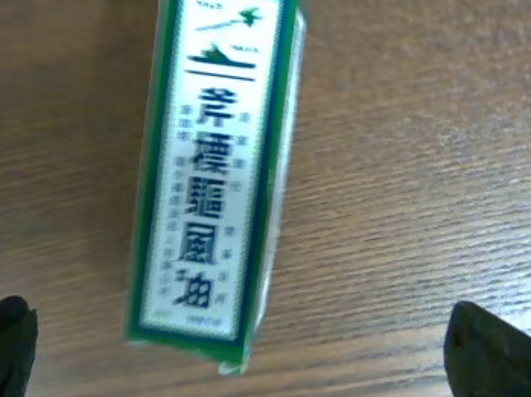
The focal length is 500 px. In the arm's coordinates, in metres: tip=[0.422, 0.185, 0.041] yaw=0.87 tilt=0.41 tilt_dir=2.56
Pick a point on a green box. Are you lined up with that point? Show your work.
Green box: at (230, 32)
Where the gripper would land: (242, 284)
Error right in the image ≈ -0.003 m
Error up in the image ≈ 0.061 m
Image right, in the arm's axes = (cos(yaw), sin(yaw)) = (cos(0.87), sin(0.87)) = (0.645, 0.764)
Image up, in the arm's axes = (-sin(yaw), cos(yaw)) = (-0.764, 0.645)
Move = error right · image right + error up · image up = -0.003 · (0.645, 0.764) + 0.061 · (-0.764, 0.645) = (-0.049, 0.037) m
Goal = tip + move = (0.422, 0.185) + (-0.049, 0.037) = (0.373, 0.222) m
Length of the move = √((-0.049)² + 0.037²) = 0.061 m
Lined up (within 0.02 m)? 0.061 ≥ 0.02, so no
